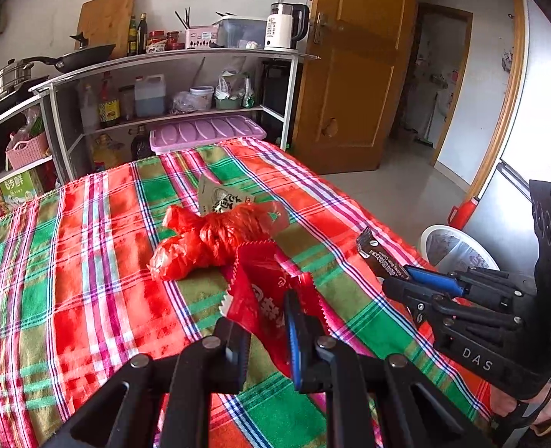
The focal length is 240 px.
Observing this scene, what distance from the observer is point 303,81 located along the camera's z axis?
39.94 inches

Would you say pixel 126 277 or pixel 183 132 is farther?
pixel 183 132

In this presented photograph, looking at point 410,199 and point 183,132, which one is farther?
point 410,199

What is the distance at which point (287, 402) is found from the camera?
5.00 inches

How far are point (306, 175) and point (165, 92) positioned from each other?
0.982 meters

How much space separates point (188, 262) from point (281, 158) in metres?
0.277

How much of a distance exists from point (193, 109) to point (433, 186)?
193.1cm

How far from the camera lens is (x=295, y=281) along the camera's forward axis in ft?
0.394

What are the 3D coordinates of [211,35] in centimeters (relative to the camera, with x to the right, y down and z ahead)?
(-26.3, -81.6, 74.9)

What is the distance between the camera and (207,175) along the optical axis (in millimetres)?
333

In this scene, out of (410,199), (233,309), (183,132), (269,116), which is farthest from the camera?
(410,199)

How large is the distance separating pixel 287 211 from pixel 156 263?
0.536ft

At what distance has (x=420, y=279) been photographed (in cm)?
15.5

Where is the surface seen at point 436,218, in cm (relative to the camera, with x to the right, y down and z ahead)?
(109.1, -4.8, 132.7)

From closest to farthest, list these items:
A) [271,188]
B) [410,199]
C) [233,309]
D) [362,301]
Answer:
[233,309]
[362,301]
[271,188]
[410,199]

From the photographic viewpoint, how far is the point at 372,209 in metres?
1.256

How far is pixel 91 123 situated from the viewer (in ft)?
2.597

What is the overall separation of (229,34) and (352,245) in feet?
3.577

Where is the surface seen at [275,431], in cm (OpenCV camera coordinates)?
(0.2, 13.4, 10.9)

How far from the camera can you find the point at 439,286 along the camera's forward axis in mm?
143

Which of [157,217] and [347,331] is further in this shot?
[157,217]

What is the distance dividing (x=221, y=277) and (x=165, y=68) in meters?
1.245

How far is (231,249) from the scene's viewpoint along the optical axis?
0.616 feet
